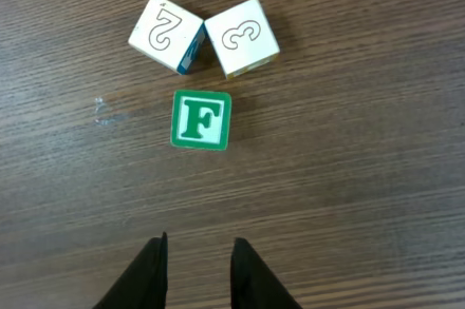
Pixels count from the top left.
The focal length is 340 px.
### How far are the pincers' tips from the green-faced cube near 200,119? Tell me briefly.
That's about 9.1 centimetres.

